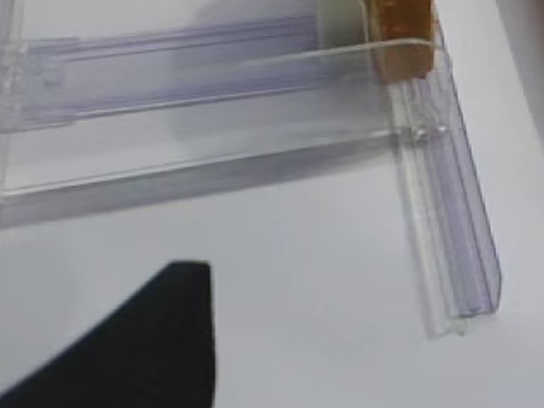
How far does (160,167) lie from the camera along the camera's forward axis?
13.22 inches

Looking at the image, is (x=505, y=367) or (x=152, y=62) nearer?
(x=505, y=367)

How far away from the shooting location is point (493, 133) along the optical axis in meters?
0.323

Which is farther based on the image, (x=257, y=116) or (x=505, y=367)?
(x=257, y=116)

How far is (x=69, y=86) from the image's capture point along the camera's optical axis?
0.362 metres

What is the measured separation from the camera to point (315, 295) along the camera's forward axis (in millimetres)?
304

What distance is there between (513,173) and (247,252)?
10.5cm

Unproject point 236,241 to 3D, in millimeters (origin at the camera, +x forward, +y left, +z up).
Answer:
(318, 13, -14)

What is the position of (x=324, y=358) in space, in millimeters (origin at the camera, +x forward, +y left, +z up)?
(295, -18, -53)

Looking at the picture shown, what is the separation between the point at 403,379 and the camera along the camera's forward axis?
28.6 centimetres

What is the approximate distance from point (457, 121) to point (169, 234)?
11.8 centimetres

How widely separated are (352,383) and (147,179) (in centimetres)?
11.2

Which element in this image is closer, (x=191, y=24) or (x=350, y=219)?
(x=350, y=219)

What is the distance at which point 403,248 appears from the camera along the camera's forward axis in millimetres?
306

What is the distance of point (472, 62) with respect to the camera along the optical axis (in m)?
0.339

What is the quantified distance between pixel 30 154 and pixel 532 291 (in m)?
0.200

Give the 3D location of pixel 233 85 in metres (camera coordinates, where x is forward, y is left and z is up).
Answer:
(0.350, 0.016, 0.049)

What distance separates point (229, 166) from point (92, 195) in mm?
52

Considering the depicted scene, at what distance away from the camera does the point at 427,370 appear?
0.286 meters

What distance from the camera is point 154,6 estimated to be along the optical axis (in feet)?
1.229

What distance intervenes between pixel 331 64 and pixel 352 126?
0.030 m
